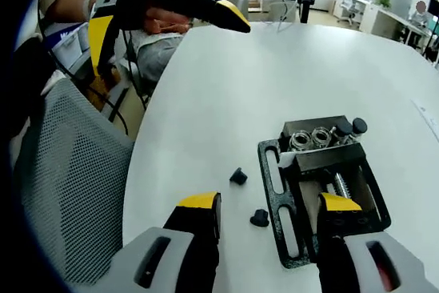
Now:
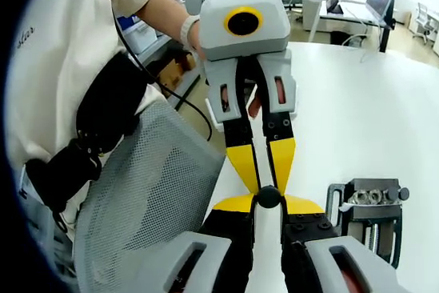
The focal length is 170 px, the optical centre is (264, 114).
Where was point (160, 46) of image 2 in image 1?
[84, 60]
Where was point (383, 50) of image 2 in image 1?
[304, 22]
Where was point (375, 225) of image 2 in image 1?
[337, 175]
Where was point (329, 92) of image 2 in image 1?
[244, 57]
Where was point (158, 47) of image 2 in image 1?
[83, 62]
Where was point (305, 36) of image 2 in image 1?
hidden
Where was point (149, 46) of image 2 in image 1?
[75, 62]
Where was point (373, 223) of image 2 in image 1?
[334, 173]
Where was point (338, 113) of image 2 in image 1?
[256, 72]
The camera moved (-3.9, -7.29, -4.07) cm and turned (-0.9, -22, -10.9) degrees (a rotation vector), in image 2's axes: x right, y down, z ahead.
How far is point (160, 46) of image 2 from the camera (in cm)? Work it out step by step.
Same point in image 1: (84, 60)
Lens distortion: too large to triangulate
Estimated depth ~ 117.4 cm
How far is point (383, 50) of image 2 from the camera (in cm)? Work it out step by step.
Same point in image 1: (304, 22)
Lens distortion: too large to triangulate
Estimated depth ~ 60.4 cm
